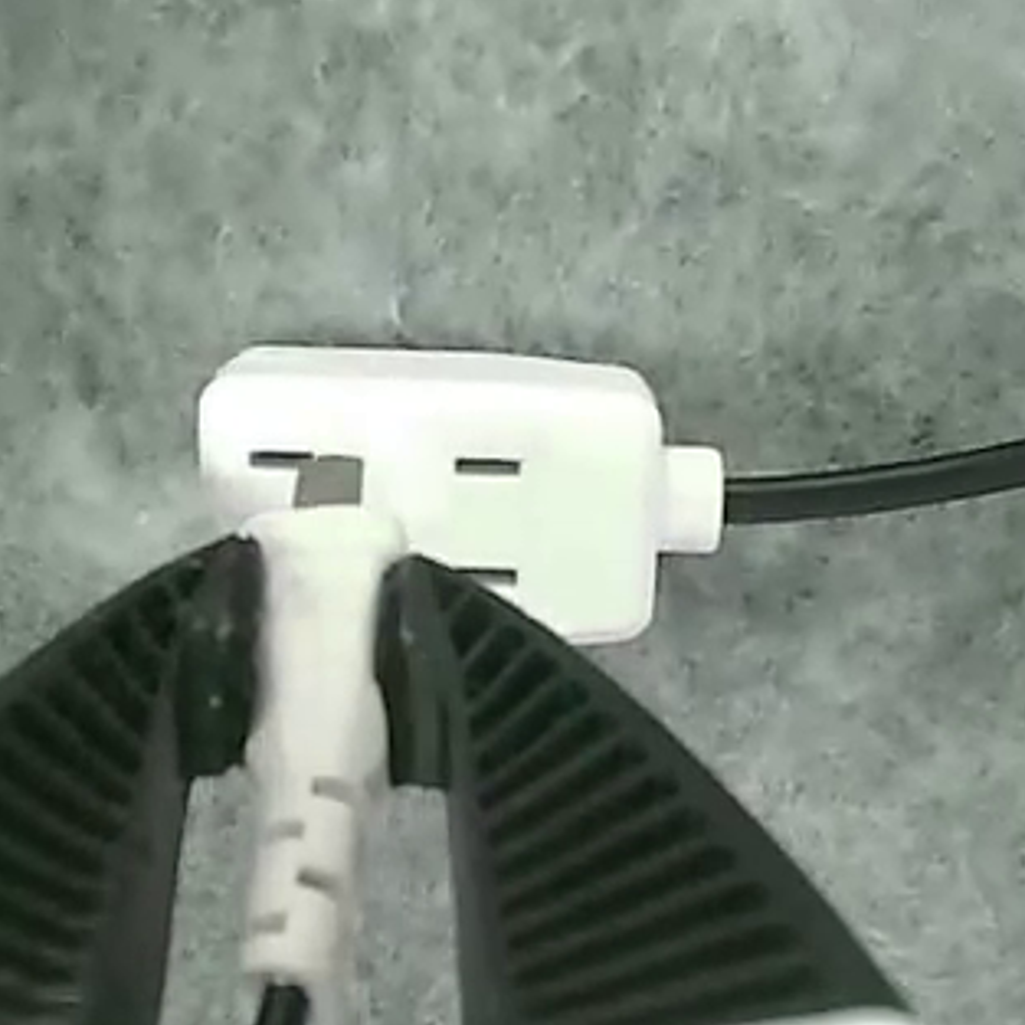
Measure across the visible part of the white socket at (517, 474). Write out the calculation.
Actual span ≈ 5.9 cm
Edges: (227, 365), (711, 547)
Span in the image = sqrt((711 - 227)^2 + (547 - 365)^2) = 517 px
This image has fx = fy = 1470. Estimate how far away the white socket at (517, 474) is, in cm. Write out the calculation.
Distance from the camera = focal length * actual span / span in the image = 1470 * 5.9 / 517 = 16.8 cm
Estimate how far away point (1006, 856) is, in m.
0.188
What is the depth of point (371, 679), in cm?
13.1
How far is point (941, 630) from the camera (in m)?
0.183
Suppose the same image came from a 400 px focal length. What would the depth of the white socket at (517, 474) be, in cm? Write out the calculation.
Distance from the camera = focal length * actual span / span in the image = 400 * 5.9 / 517 = 4.6 cm
